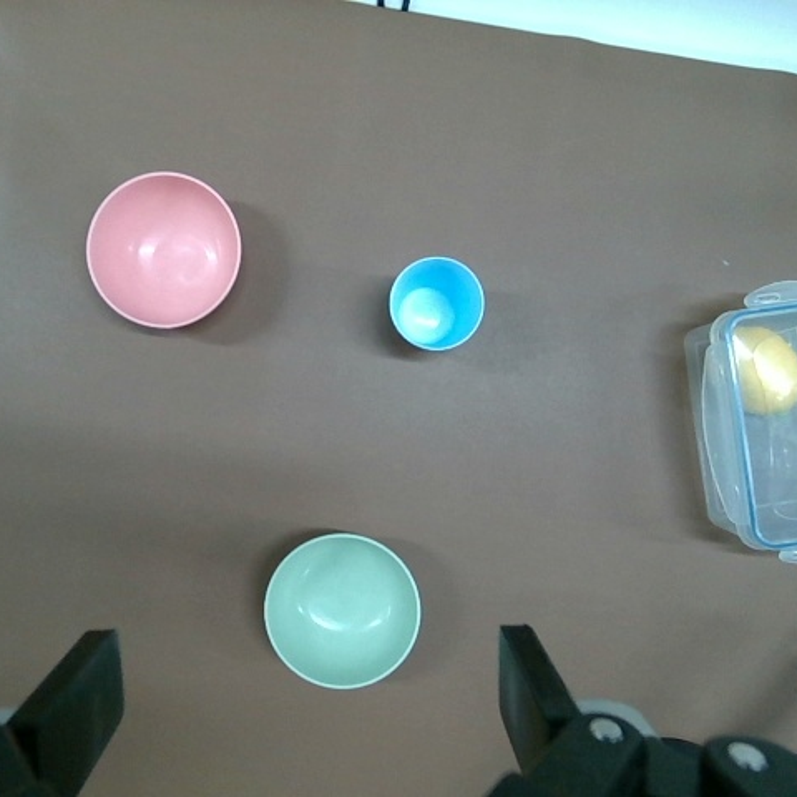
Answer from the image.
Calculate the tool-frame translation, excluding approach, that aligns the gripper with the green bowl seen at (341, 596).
Right 0.2 cm and down 17.1 cm.
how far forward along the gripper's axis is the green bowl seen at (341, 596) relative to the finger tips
About 41.6 cm.
